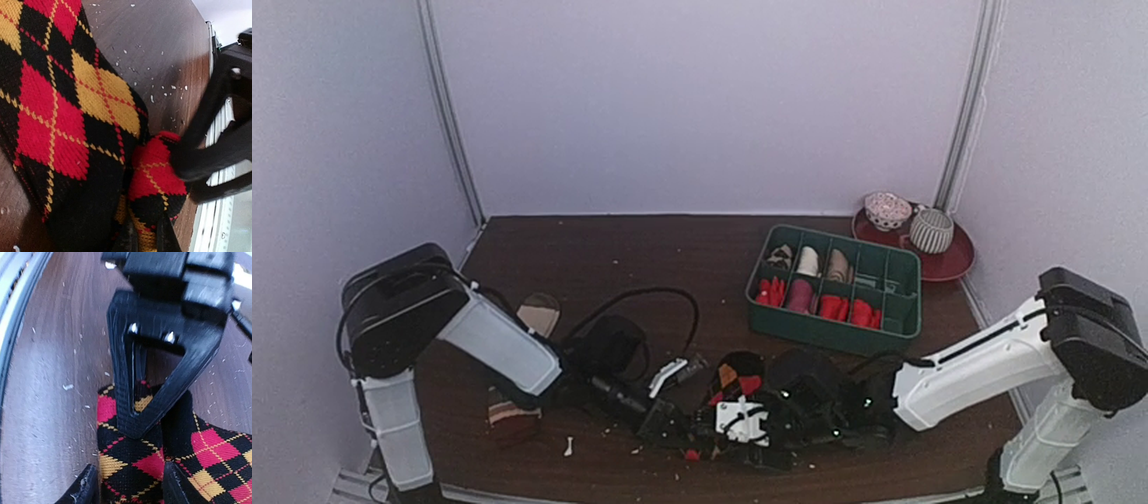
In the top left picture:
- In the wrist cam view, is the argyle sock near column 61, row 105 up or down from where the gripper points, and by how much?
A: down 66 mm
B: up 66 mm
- B
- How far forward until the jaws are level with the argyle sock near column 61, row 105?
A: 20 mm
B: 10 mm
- B
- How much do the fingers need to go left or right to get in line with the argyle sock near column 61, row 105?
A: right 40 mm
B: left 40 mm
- B
